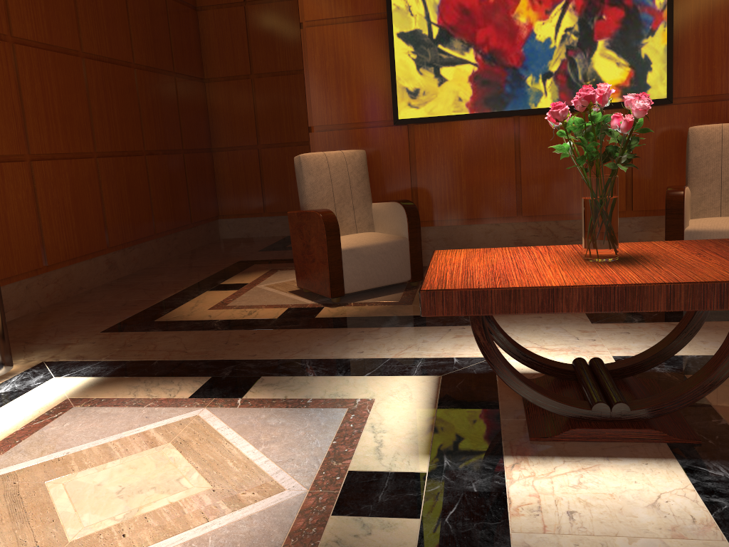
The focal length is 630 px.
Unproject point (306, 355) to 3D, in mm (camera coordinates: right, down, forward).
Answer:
(-283, 520, 3073)

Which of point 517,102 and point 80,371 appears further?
point 517,102

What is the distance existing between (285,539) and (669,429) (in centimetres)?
126

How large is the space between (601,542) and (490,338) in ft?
2.35

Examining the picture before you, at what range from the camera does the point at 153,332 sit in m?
3.67

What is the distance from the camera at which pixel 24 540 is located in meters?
1.70

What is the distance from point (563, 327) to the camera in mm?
3213

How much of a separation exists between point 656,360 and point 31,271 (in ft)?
13.2

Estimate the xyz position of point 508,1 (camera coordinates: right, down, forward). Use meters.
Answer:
(1.04, -1.78, 4.55)

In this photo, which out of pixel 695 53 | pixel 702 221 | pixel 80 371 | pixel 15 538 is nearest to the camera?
pixel 15 538

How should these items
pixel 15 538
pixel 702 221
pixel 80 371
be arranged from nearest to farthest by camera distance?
pixel 15 538
pixel 80 371
pixel 702 221

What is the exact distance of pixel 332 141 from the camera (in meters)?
5.00

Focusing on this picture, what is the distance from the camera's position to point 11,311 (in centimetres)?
424

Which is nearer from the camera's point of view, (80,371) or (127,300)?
(80,371)

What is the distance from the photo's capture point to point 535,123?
15.5ft

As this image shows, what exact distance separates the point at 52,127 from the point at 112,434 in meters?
3.15

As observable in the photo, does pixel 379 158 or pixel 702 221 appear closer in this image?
pixel 702 221

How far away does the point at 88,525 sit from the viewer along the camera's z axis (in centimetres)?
175

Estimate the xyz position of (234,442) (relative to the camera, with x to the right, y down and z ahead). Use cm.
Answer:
(-45, 67, 219)

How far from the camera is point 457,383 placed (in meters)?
2.58

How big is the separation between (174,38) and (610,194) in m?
5.72

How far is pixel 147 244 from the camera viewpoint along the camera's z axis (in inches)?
237

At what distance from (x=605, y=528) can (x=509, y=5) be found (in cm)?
389
